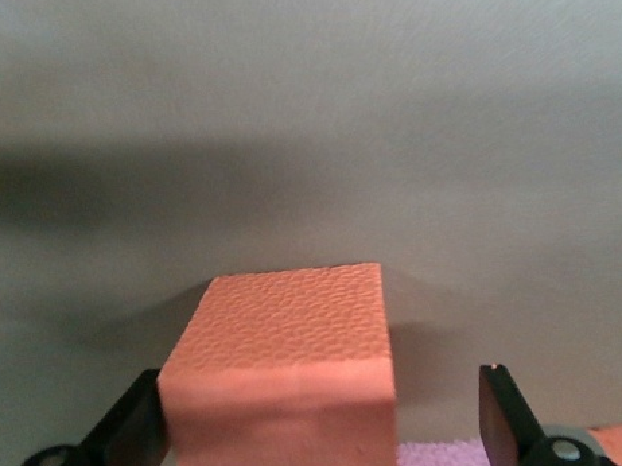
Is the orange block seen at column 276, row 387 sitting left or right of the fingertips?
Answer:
I'm going with left.
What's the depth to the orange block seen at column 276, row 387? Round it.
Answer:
Depth: 5 in.
